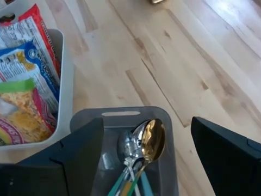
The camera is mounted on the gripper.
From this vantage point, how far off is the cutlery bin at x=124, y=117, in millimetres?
Roughly 271 millimetres.
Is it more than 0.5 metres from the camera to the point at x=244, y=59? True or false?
false
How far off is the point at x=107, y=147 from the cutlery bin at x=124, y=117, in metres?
~0.073 metres
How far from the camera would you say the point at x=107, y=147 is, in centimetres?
Maybe 30.8 centimetres.
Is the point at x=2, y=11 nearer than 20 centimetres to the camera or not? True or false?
false
